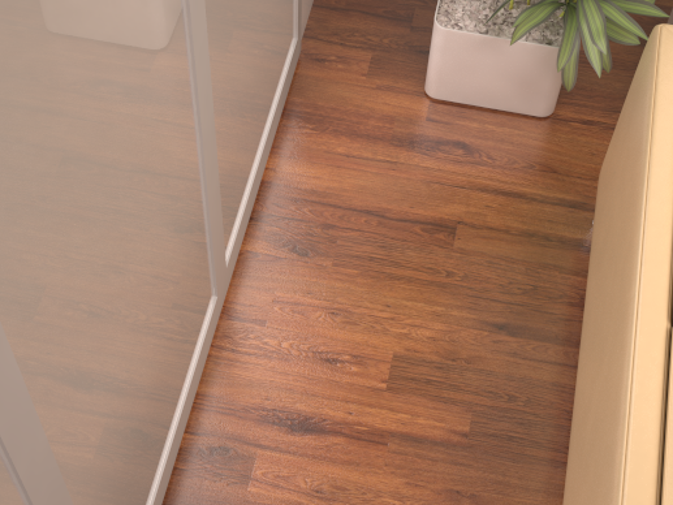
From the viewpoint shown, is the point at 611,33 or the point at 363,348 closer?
the point at 363,348

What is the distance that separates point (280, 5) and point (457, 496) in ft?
4.87

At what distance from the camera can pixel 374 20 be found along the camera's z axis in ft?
13.1

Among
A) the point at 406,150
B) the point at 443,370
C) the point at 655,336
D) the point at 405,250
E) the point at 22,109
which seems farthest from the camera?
the point at 406,150

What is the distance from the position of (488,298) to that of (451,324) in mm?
147

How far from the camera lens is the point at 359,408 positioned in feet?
10.2

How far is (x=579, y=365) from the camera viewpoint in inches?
116

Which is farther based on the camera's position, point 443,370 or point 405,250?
point 405,250

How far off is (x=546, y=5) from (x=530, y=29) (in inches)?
3.6

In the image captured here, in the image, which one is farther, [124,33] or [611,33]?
[611,33]

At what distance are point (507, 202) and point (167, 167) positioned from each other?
1448 mm

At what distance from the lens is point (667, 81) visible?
108 inches

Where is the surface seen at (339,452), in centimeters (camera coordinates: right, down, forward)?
(1, 53, 303)

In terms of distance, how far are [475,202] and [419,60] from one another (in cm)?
61

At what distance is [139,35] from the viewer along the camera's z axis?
2042 mm

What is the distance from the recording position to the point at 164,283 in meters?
2.54

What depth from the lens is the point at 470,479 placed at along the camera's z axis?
2994 millimetres

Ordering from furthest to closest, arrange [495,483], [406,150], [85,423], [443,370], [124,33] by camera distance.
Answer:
[406,150], [443,370], [495,483], [85,423], [124,33]

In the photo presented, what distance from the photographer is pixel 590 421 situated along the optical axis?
8.52 feet

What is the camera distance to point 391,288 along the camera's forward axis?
3.34 metres

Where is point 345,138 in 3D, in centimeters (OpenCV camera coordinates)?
(3, -36, 367)

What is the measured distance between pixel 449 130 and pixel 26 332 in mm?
2215

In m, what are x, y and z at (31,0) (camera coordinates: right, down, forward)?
(-0.40, -0.33, 1.53)
